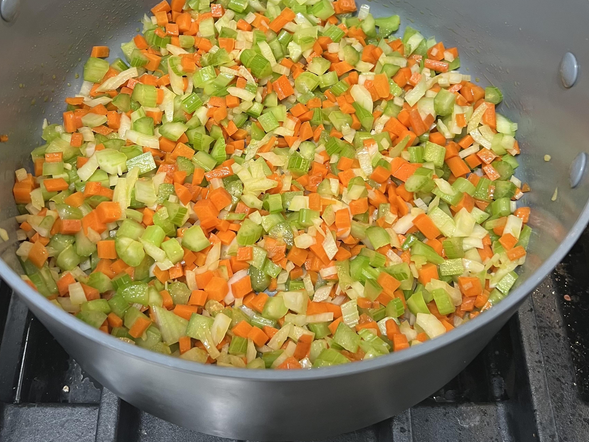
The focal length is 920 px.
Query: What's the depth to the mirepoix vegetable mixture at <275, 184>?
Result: 442 millimetres
